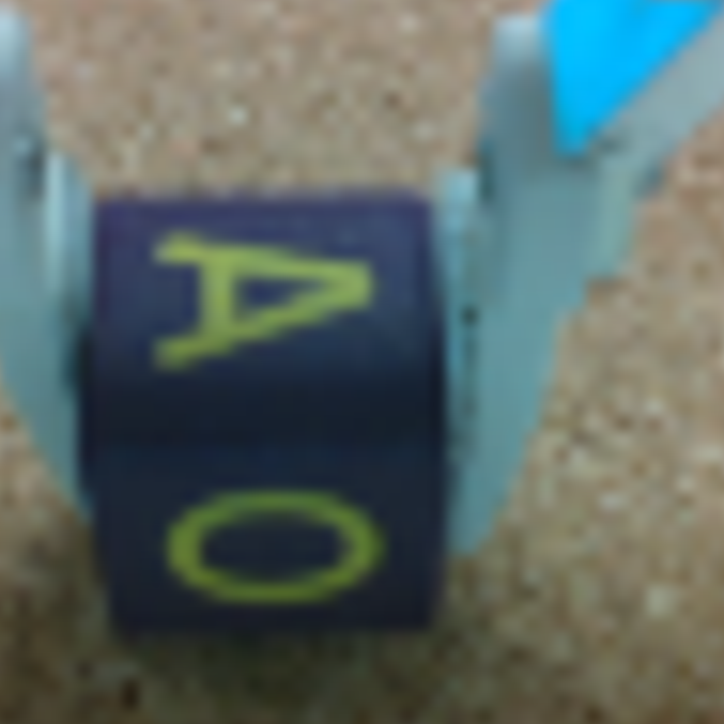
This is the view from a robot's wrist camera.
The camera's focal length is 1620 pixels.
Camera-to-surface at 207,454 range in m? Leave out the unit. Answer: 0.160
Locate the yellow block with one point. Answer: Not in the image.
